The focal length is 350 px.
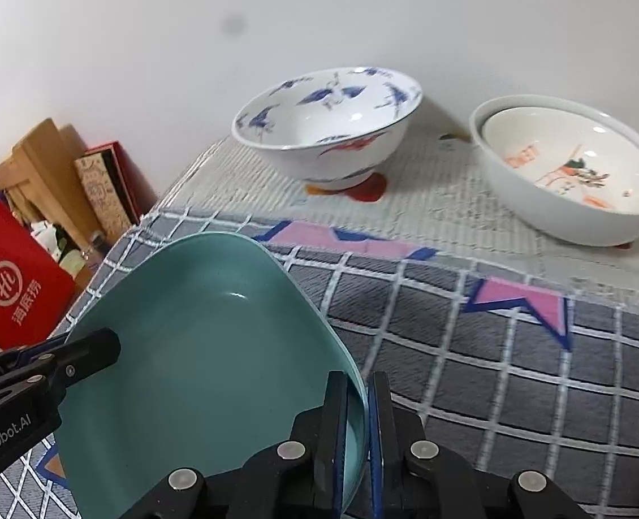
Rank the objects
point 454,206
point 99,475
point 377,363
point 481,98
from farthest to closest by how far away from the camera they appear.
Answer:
point 481,98, point 454,206, point 377,363, point 99,475

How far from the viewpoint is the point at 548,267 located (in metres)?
0.22

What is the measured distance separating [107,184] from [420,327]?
68.0 cm

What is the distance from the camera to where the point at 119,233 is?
71.9 cm

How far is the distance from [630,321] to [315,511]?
252mm

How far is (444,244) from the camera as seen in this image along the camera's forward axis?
0.874ft

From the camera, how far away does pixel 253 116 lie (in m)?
0.34

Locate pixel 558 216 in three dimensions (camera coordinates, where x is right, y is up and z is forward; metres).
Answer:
(0.165, 0.034, 0.201)

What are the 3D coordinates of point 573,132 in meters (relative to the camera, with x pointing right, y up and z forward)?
(0.260, 0.144, 0.279)

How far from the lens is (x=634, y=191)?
0.22 meters

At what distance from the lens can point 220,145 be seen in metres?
0.47

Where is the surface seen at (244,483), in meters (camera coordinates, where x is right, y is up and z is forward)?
(-0.017, -0.045, 0.059)

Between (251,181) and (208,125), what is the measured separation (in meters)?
0.20

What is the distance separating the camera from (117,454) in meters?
0.13

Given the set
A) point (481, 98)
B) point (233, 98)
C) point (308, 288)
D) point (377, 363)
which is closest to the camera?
point (377, 363)

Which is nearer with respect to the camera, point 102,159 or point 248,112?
point 248,112

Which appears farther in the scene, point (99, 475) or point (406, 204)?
point (406, 204)

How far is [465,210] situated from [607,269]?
0.443ft

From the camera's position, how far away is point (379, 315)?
23.0 cm

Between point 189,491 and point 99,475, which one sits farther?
point 99,475

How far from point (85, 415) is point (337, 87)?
1.270ft

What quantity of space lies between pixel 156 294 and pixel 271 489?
0.13m

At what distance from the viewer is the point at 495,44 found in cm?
28.2
